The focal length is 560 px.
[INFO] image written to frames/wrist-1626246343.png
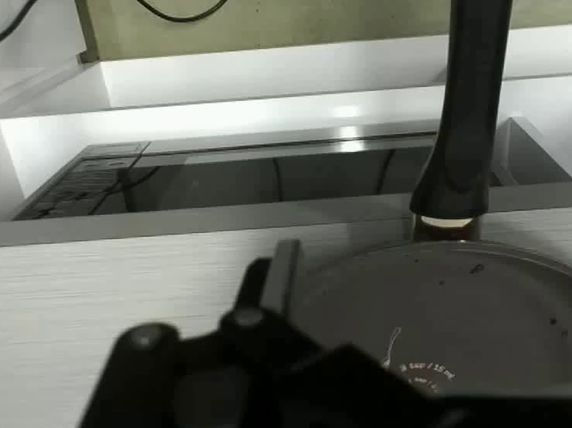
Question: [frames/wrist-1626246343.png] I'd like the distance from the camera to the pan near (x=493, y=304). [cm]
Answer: About 32.9 cm

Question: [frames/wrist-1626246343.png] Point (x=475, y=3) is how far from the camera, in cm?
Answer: About 23.3 cm

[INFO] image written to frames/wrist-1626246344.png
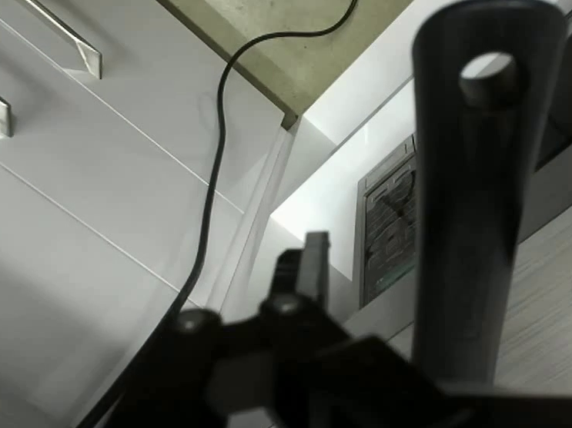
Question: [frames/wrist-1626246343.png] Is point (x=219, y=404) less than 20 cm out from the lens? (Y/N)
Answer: Y

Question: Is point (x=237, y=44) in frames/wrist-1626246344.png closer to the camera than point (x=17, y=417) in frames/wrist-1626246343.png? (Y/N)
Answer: N

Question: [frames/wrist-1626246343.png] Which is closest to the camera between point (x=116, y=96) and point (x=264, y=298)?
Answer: Point (x=264, y=298)

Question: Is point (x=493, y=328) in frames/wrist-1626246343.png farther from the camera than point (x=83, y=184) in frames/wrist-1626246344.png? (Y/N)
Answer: N

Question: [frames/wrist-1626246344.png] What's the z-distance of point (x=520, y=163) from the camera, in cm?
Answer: About 12.2 cm

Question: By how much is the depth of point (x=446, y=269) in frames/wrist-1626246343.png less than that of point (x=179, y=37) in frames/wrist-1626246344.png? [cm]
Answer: 66.1 cm

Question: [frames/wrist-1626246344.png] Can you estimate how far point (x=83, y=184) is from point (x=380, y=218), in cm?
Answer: About 30.0 cm

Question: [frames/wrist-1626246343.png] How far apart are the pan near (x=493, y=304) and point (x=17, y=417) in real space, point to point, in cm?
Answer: About 36.5 cm

